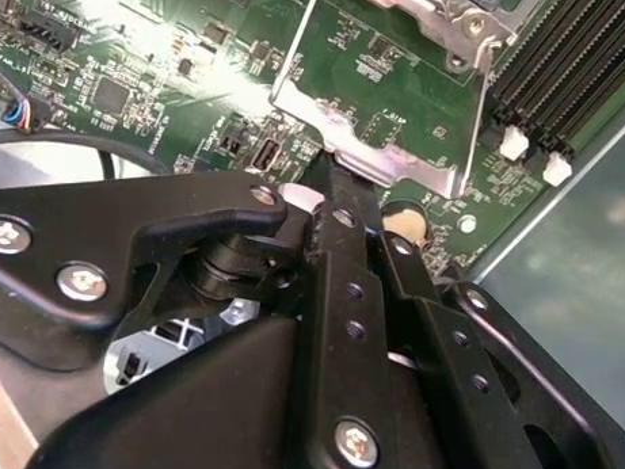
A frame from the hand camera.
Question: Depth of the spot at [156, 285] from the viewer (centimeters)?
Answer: around 9.7 centimeters

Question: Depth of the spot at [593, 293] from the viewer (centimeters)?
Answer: around 23.0 centimeters

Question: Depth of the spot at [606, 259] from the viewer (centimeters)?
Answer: around 21.7 centimeters

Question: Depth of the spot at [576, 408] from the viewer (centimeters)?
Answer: around 9.8 centimeters

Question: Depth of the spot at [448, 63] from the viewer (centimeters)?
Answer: around 18.4 centimeters

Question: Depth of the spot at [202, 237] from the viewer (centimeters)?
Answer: around 10.2 centimeters

